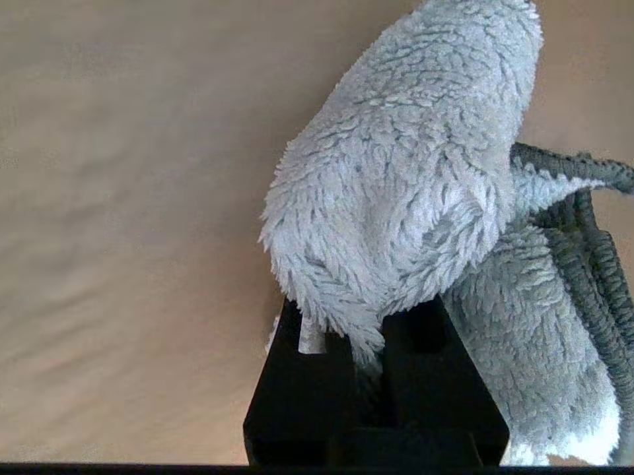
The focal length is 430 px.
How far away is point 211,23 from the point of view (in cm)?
14.0

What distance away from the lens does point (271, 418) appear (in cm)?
7.4

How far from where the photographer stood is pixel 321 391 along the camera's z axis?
0.079 m

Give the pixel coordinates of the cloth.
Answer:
(400, 198)

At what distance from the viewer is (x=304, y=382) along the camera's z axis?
8.1 cm

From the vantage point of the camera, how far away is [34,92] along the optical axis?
0.136 metres

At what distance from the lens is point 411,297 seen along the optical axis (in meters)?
0.093

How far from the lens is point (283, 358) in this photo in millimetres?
85

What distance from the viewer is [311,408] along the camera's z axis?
2.99 inches
